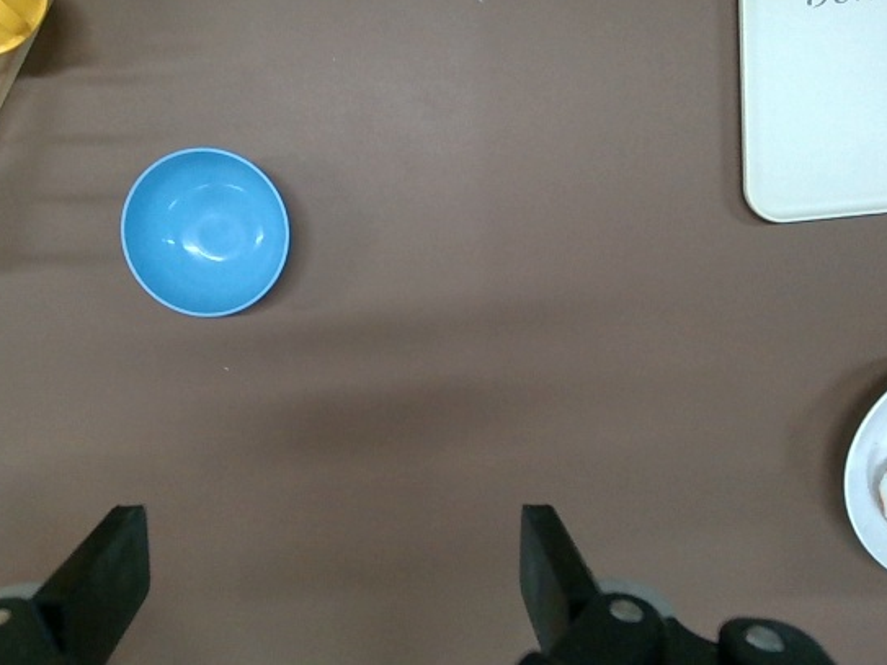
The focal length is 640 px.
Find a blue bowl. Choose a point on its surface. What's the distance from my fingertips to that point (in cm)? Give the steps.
Where the fingertips would meet: pixel (336, 519), depth ≈ 16.4 cm
Blue bowl: pixel (205, 232), depth ≈ 53.8 cm
Forward = object depth − fingertip depth = 53.8 − 16.4 = 37.4 cm
Right of the fingertips ≈ -13.5 cm
Down from the fingertips ≈ -10.2 cm
Total distance = √(forward² + right² + down²) = √(37.4² + (-13.5)² + (-10.2)²) = 41.0 cm
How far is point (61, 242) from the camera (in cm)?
55.2
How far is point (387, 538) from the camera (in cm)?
58.5
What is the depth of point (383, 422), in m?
0.571
